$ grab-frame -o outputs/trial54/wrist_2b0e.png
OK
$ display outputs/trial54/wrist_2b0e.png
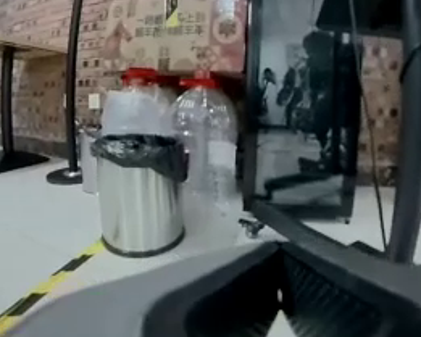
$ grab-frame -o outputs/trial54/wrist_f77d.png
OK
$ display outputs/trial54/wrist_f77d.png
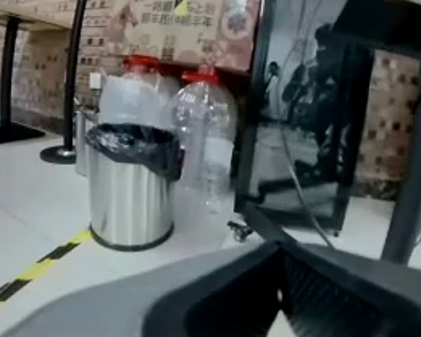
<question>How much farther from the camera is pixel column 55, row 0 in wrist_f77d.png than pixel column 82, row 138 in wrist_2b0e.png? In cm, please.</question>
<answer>40.8 centimetres</answer>
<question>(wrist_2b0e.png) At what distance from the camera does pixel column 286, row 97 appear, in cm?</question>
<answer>67.5 centimetres</answer>
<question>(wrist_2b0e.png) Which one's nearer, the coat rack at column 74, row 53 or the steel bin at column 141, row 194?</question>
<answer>the steel bin</answer>
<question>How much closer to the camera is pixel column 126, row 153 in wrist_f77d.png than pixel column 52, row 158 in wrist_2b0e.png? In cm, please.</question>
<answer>106.5 centimetres</answer>
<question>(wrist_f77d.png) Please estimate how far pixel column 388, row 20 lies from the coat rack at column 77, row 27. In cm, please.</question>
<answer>124.3 centimetres</answer>
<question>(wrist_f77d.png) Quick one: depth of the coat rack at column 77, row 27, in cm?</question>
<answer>100.9 centimetres</answer>
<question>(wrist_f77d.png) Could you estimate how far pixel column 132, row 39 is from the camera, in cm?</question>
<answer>78.7 centimetres</answer>
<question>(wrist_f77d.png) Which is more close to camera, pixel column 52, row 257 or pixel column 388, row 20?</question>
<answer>pixel column 388, row 20</answer>
